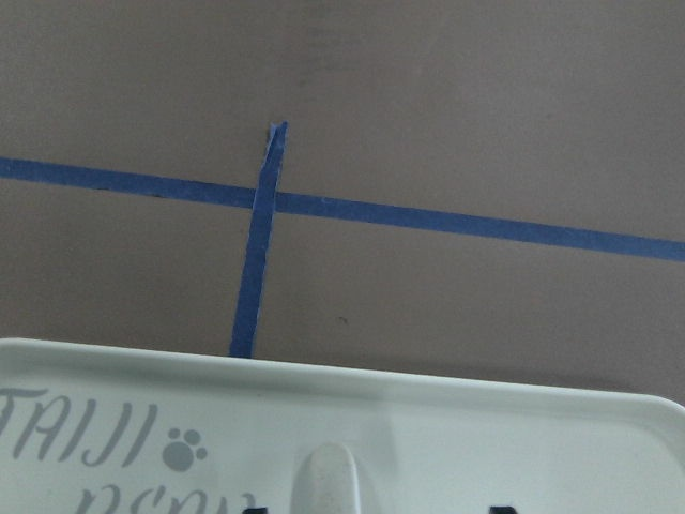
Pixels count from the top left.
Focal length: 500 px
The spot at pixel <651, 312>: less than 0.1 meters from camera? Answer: nope
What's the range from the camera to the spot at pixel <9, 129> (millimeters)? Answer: 225 millimeters
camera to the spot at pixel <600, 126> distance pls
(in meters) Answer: 0.25 meters
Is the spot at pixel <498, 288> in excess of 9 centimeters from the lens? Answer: yep
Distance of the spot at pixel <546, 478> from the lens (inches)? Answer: 8 inches
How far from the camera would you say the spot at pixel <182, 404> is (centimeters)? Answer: 19 centimeters
